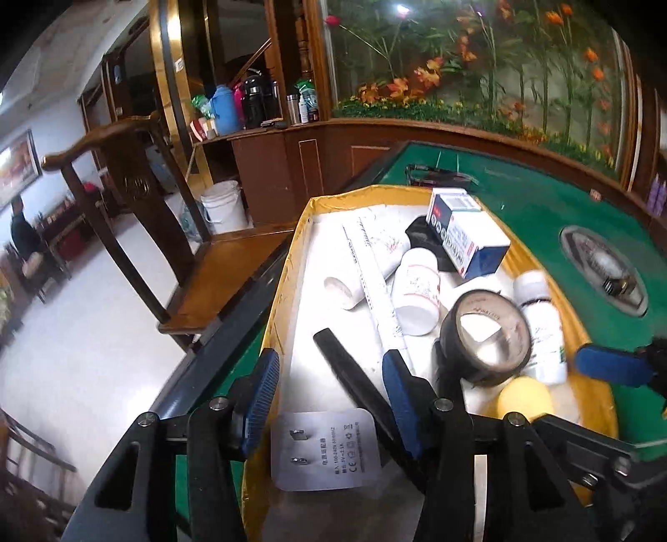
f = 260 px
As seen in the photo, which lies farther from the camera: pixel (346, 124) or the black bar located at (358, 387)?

pixel (346, 124)

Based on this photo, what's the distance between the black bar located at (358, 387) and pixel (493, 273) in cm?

about 13.3 cm

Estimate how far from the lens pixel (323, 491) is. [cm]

about 10.0 cm

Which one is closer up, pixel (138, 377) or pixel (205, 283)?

pixel (205, 283)

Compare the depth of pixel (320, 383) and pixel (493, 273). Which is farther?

pixel (493, 273)

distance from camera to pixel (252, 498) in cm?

about 8.0 cm

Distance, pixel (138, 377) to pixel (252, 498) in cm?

about 127.9 cm

